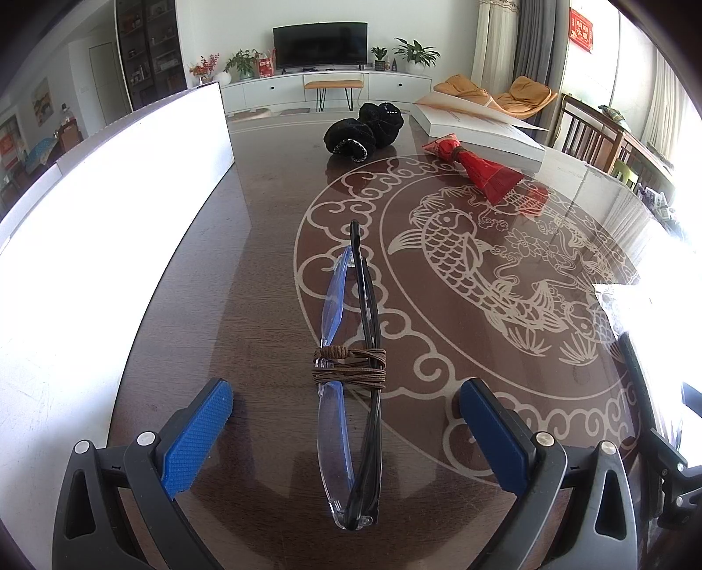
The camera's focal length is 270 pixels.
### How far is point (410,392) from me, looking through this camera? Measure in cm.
11.5

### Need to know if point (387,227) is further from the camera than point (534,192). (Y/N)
N

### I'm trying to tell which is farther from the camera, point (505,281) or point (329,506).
point (505,281)

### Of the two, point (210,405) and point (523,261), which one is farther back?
point (523,261)

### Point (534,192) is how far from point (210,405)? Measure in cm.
34.2

